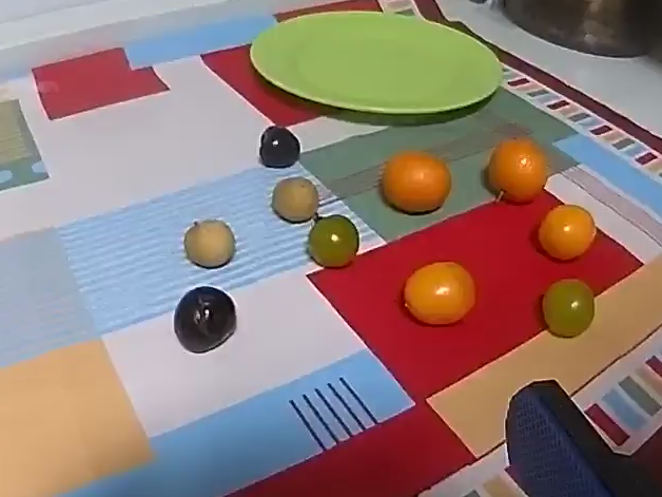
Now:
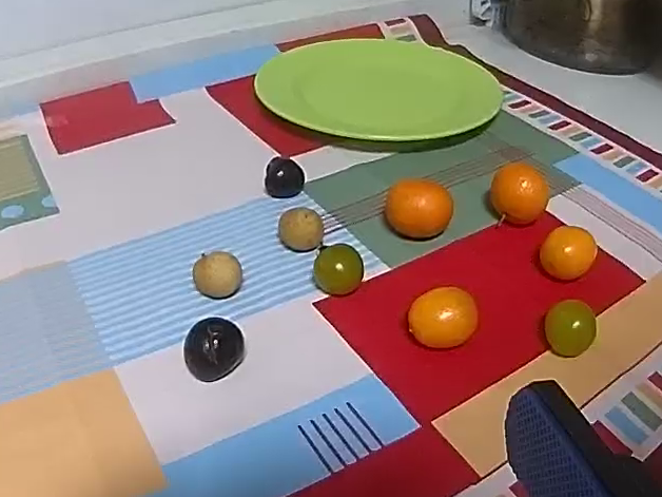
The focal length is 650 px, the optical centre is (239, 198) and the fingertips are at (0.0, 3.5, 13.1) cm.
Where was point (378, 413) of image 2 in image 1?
[372, 389]
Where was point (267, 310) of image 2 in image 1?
[260, 281]
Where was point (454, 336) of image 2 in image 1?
[451, 312]
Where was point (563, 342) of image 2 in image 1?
[561, 322]
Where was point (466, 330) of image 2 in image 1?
[462, 307]
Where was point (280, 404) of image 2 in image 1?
[272, 378]
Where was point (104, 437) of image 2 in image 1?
[91, 408]
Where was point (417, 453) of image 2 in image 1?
[411, 430]
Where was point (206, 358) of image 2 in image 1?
[196, 328]
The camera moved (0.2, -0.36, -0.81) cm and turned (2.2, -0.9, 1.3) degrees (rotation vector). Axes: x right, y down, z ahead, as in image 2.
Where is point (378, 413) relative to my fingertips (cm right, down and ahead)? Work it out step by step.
Match in image 1: (372, 389)
Lens distortion: too large to triangulate
Depth ≈ 28.9 cm
Right of the camera ≈ 6.5 cm
Down from the camera ≈ 10.1 cm
Offset = (right, down, depth) - fingertips = (6.5, 10.1, 28.9) - (0.0, 3.5, 13.1) = (6.5, 6.6, 15.8) cm
Is that point where the fingertips would close? no
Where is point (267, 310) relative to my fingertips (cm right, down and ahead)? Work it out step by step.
Match in image 1: (260, 281)
Lens distortion: small
With the camera's turn undone = (260, 281) rotated by (-2.2, 0.9, -1.3) degrees = (273, 306)
Parallax in x = 273 - 267 = 6 px, too small to triangulate
Depth ≈ 35.5 cm
Right of the camera = (x - centre x) × depth / focal length = (267 - 239) × 35.5 / 650 = 1.5 cm
Down from the camera = (y - centre y) × depth / focal length = (310 - 198) × 35.5 / 650 = 6.1 cm
Offset = (right, down, depth) - fingertips = (1.5, 6.1, 35.5) - (0.0, 3.5, 13.1) = (1.5, 2.6, 22.4) cm
Is that point where the fingertips would close? no
